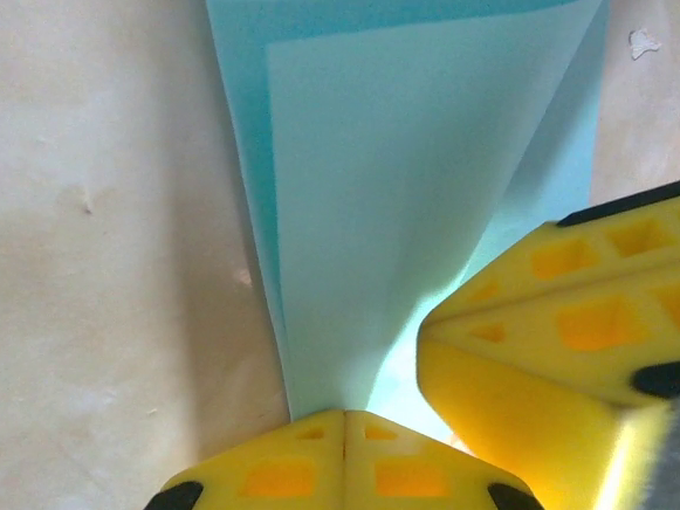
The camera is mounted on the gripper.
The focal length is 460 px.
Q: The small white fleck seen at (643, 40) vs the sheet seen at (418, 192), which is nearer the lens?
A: the sheet
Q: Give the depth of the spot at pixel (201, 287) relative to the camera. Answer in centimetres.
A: 6.8 centimetres
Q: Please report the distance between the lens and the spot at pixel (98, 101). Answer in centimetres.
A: 5.5 centimetres
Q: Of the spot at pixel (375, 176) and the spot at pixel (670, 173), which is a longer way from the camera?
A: the spot at pixel (670, 173)
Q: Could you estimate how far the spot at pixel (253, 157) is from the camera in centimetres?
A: 6.7 centimetres
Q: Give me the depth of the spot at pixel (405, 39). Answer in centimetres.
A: 7.7 centimetres
